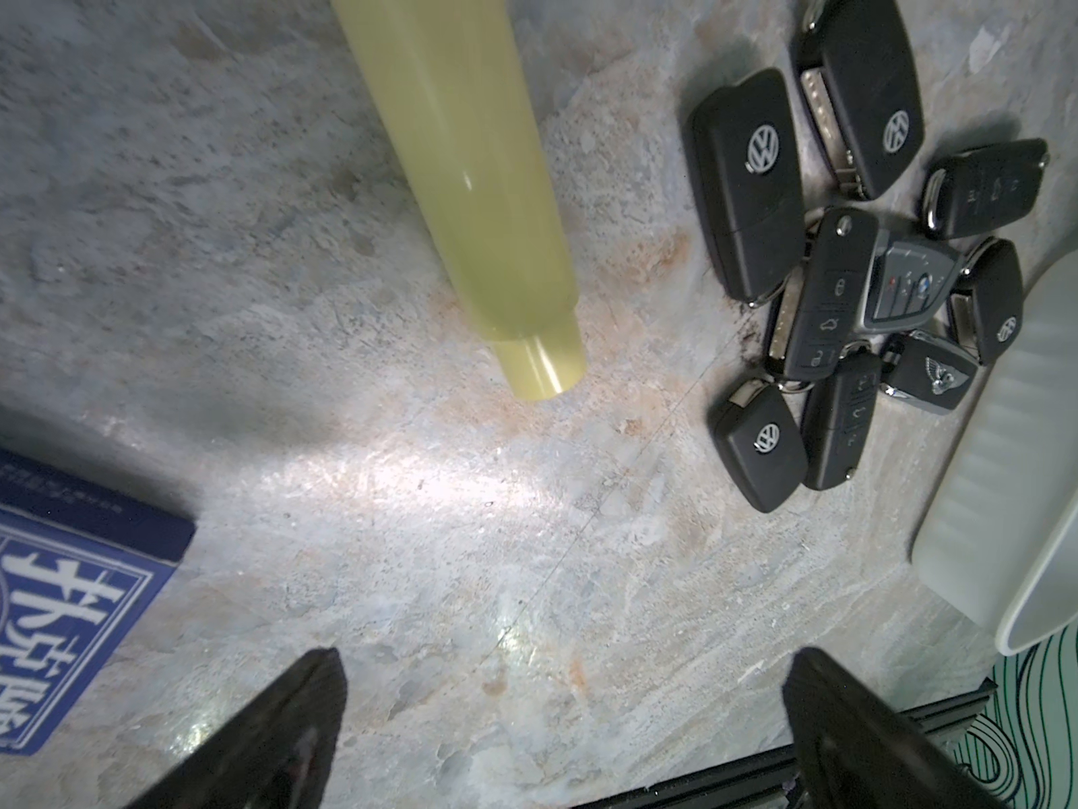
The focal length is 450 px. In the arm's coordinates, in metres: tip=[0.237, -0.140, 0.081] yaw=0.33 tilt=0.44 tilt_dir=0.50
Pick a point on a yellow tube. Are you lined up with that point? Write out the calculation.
Yellow tube: pixel (436, 54)
Going straight down, the gripper lands at: (471, 488)
Error right in the image: about -0.006 m
Error up in the image: about 0.108 m
Image right, in the arm's axes = (cos(yaw), sin(yaw)) = (cos(0.33), sin(0.33)) = (0.946, 0.324)
Image up, in the arm's axes = (-sin(yaw), cos(yaw)) = (-0.324, 0.946)
Move = error right * image right + error up * image up = -0.006 * (0.946, 0.324) + 0.108 * (-0.324, 0.946) = (-0.041, 0.100) m
Target = tip + move = (0.237, -0.140) + (-0.041, 0.100) = (0.196, -0.040) m
Length of the move = sqrt((-0.041)^2 + 0.100^2) = 0.108 m
Lined up (within 0.02 m)? 0.108 >= 0.02, so no
